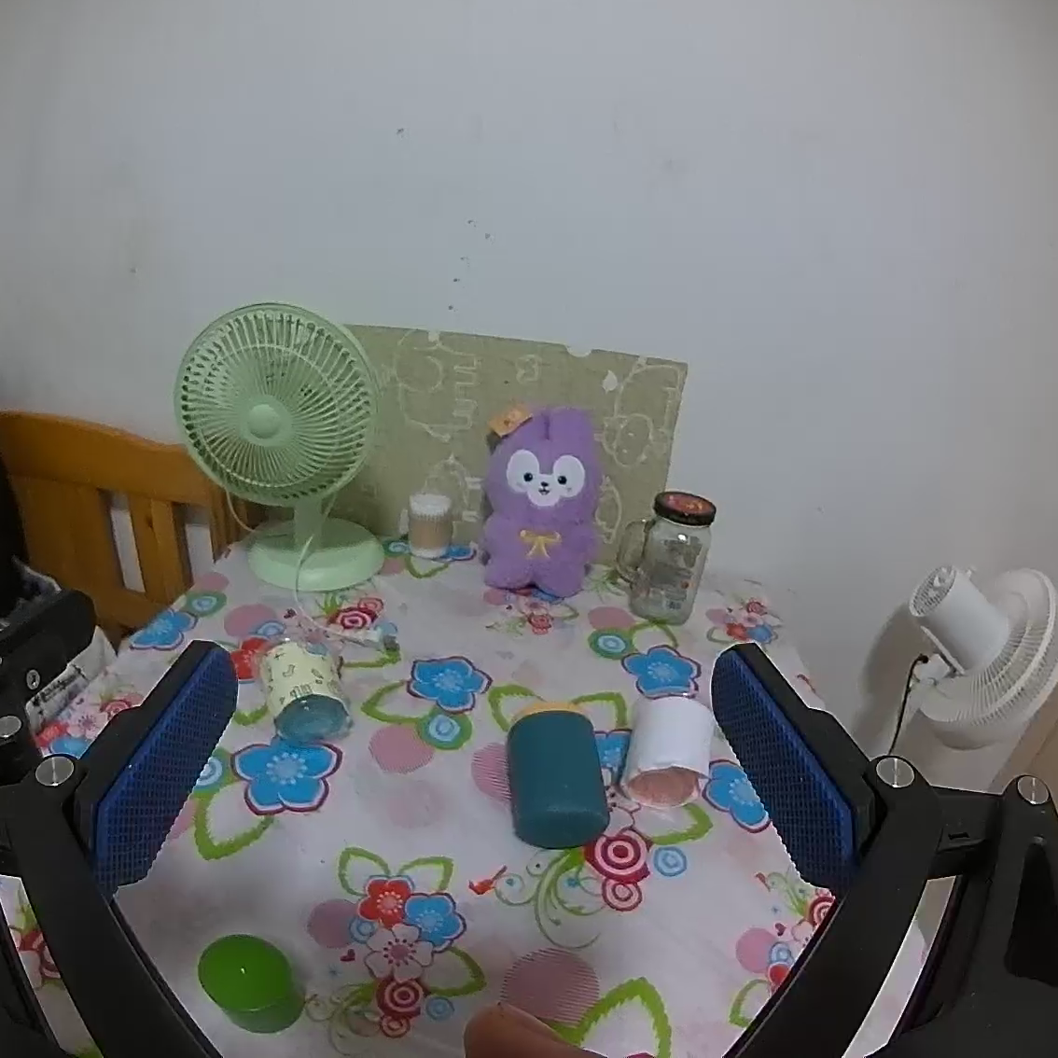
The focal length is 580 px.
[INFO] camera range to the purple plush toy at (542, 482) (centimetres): 66.3
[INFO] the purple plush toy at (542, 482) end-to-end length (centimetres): 21.3
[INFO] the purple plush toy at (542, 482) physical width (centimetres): 13.0
